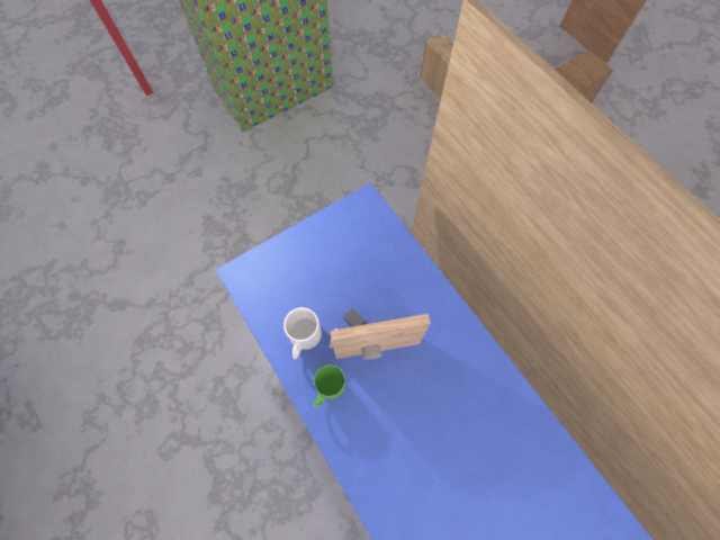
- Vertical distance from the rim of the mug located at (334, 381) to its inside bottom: 0.089 m
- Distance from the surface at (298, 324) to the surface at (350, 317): 0.139 m
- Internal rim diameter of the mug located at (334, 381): 0.070 m
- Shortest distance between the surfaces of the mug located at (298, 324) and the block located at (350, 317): 0.066 m
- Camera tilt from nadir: 23°
